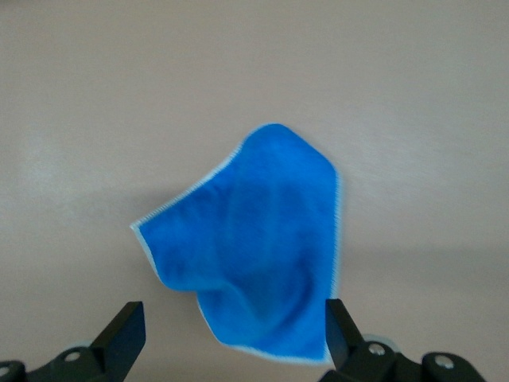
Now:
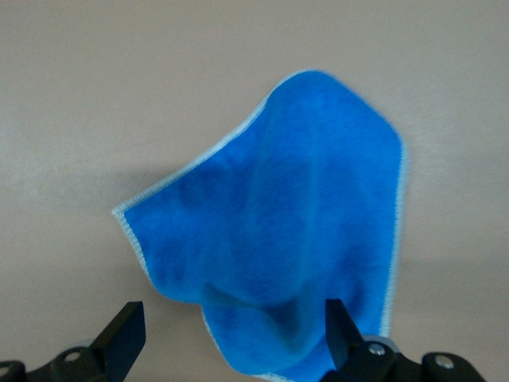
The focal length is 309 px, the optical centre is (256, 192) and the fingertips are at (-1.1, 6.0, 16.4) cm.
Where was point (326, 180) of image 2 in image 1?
[283, 201]
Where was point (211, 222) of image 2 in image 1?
[202, 232]
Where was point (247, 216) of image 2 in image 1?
[228, 228]
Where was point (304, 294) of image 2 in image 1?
[270, 283]
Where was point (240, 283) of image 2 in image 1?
[223, 275]
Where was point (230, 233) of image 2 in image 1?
[216, 240]
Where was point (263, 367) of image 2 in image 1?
[242, 340]
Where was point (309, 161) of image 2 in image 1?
[271, 188]
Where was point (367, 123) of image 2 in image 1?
[312, 160]
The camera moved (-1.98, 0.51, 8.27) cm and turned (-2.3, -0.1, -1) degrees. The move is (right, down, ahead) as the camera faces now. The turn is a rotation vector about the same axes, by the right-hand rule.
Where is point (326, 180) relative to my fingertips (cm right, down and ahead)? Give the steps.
Same point in image 1: (283, 201)
Lens distortion: small
Without the rotation = (283, 201) rotated by (2.3, 0.1, 1) degrees = (283, 189)
Parallax in x = 283 - 326 = -43 px
Pixels from centre = 283 - 256 = 27 px
Depth = (focal length * move right - pixels from centre * move ahead) / parallax = (309 * (-1.98) - 27 * 8.27) / (-43) = (-611.82 - 223.29) / (-43) = -835.11 / (-43) = 19.4 cm
Right of the camera = (x - centre x) * depth / focal length = (326 - 256) * 19.4 / 309 = 4.4 cm
Down from the camera = (y - centre y) * depth / focal length = (180 - 192) * 19.4 / 309 = -0.8 cm
From the fingertips = (right, down, depth) - fingertips = (4.4, -0.8, 19.4) - (-1.1, 6.0, 16.4) = (5.5, -6.8, 3.0) cm
Between the fingers? no
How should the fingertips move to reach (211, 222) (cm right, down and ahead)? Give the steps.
Same point in image 1: (202, 232)
Lens distortion: small
Without the rotation = (202, 232) rotated by (2.3, 0.1, 1) degrees = (202, 218)
Parallax in x = 202 - 211 = -9 px, too small to triangulate
Estimated depth: about 21.6 cm
Right of the camera = (x - centre x) * depth / focal length = (211 - 256) * 21.6 / 309 = -3.1 cm
Down from the camera = (y - centre y) * depth / focal length = (222 - 192) * 21.6 / 309 = 2.1 cm
From the fingertips = (right, down, depth) - fingertips = (-3.1, 2.1, 21.6) - (-1.1, 6.0, 16.4) = (-2.0, -3.9, 5.2) cm
Between the fingers? no
